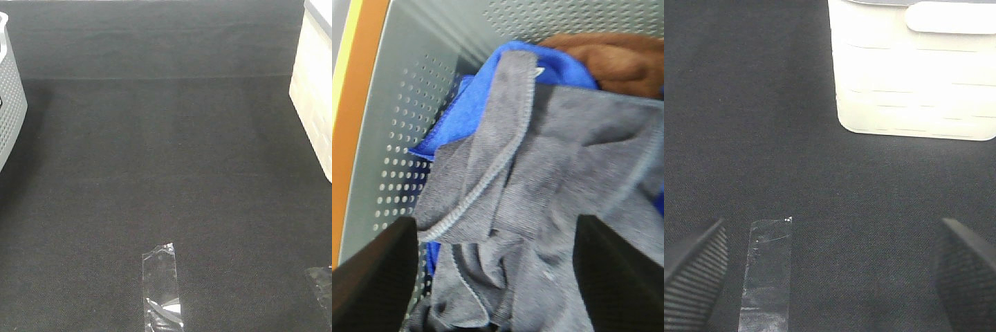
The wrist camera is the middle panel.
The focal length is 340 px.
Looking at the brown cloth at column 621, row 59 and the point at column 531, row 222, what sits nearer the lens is the point at column 531, row 222.
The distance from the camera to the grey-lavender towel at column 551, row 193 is 233 mm.
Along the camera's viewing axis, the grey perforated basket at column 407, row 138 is 278 mm out.
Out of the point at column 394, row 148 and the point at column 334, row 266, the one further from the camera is the point at column 394, row 148.
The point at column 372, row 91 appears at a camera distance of 236 mm.
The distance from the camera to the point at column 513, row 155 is 251 mm.
